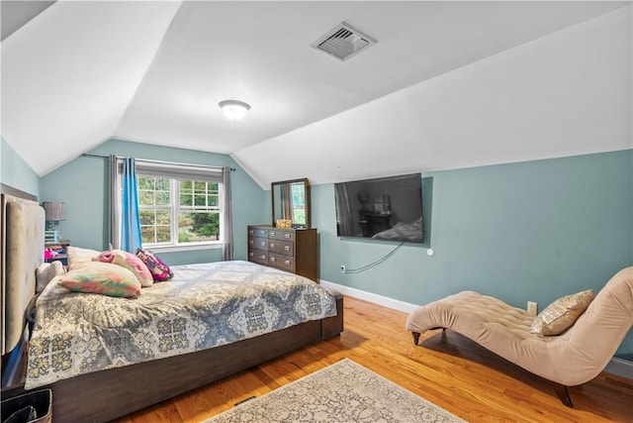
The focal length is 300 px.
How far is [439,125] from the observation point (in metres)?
2.95

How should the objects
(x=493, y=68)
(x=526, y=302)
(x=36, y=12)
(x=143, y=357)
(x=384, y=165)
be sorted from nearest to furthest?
(x=36, y=12) → (x=143, y=357) → (x=493, y=68) → (x=526, y=302) → (x=384, y=165)

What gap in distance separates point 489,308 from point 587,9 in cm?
223

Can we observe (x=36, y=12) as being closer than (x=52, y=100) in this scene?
Yes

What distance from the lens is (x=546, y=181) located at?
107 inches

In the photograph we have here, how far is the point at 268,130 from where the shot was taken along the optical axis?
13.4ft

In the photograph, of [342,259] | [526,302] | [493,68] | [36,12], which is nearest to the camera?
[36,12]

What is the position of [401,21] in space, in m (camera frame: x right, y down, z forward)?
(0.50, -1.11, 1.75)

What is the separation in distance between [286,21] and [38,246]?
235 centimetres

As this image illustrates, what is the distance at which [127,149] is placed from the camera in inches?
183

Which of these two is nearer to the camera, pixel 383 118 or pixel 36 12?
pixel 36 12

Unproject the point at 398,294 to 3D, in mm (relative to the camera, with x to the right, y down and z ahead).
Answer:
(1077, 1097, 3943)

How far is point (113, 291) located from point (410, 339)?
8.71 ft

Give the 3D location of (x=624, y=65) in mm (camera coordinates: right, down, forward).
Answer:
(1961, -926, 1901)

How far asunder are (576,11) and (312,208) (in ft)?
13.1

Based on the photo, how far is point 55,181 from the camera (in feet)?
13.5

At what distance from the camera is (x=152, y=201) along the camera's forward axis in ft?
16.6

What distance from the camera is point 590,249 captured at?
2510 mm

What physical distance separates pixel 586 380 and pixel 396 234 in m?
2.20

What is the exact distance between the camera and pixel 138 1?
145cm

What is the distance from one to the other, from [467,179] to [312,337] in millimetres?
2340

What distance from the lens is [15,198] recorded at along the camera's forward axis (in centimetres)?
165

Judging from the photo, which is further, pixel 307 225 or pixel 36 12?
pixel 307 225
